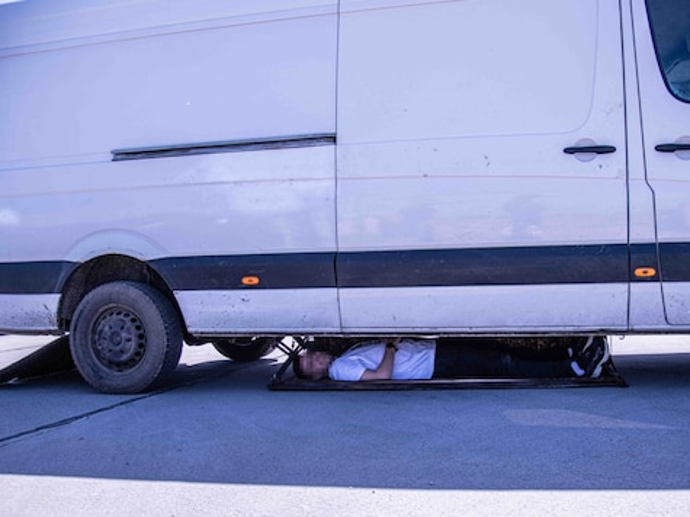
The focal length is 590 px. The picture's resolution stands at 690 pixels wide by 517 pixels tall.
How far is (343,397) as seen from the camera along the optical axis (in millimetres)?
3629

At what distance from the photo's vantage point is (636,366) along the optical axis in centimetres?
422

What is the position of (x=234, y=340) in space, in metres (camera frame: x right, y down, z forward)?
(-0.84, 0.63, 4.57)

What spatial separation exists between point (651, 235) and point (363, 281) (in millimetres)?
1617

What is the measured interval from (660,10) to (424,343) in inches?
96.0

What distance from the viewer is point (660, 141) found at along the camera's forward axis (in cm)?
310

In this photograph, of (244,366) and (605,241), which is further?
(244,366)

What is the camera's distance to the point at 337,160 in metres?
3.47

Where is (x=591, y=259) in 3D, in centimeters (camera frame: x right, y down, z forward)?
(136, 0, 316)

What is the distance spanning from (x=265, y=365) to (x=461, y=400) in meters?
2.37

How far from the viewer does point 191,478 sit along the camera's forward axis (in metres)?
2.39

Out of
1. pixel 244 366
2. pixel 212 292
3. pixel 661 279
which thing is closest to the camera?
pixel 661 279

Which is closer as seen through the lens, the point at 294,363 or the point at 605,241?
the point at 605,241

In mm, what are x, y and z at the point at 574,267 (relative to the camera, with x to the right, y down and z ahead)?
(1271, 53, 3185)

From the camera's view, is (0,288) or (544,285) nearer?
(544,285)

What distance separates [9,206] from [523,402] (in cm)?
349

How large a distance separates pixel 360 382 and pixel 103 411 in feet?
5.00

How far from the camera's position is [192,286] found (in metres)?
3.77

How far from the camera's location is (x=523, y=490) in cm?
207

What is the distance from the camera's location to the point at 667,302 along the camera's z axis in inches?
123

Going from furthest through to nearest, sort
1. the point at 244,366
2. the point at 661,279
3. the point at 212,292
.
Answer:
the point at 244,366 > the point at 212,292 > the point at 661,279

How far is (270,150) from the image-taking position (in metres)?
3.58

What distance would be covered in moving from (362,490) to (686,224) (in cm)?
224
